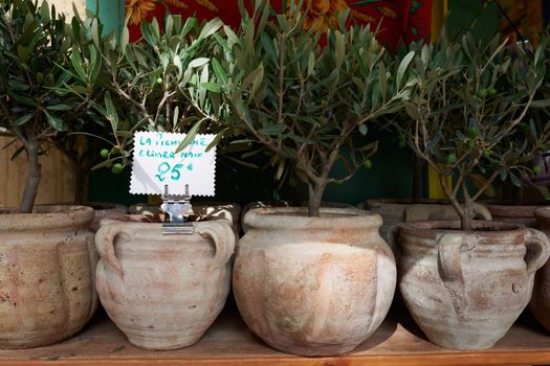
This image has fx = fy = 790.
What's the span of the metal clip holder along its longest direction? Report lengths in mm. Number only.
70
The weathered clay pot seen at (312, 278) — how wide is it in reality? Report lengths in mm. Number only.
211
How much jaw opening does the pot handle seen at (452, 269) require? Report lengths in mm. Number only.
30
